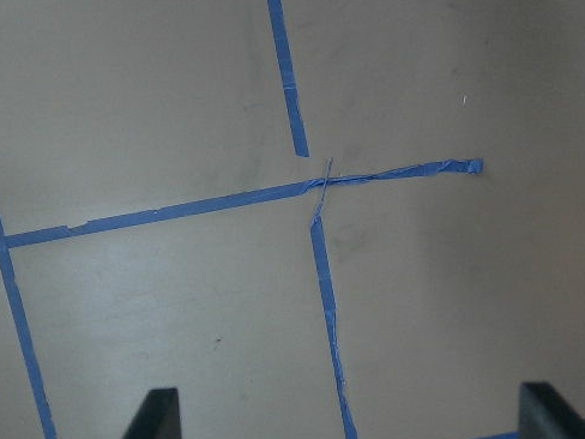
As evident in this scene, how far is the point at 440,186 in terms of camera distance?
42.5cm

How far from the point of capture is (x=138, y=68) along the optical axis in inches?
16.22

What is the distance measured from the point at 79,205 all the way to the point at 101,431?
185 millimetres

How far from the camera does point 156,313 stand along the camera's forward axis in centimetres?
44.4

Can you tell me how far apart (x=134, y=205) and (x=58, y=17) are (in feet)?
0.49

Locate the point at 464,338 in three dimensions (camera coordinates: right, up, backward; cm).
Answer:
(13.8, -9.5, -44.6)

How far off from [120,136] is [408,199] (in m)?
0.22

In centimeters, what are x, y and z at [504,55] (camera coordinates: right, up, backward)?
(15.8, 12.2, -40.8)

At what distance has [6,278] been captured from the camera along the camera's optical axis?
0.44 meters

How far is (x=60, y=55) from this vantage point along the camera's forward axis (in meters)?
0.41

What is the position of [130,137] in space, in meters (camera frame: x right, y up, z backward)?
(-0.123, 0.062, -0.421)

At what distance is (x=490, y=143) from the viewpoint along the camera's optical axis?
16.52 inches

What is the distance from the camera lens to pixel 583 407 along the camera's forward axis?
45.6cm

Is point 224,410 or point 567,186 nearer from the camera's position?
point 567,186

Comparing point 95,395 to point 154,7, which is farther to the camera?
point 95,395

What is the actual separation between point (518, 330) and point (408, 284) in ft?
0.32

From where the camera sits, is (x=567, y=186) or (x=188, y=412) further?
(x=188, y=412)

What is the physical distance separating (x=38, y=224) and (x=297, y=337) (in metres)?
0.22

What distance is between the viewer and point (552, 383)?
453 mm

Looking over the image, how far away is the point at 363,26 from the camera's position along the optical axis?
40.6cm

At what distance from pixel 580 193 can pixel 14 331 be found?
456 millimetres
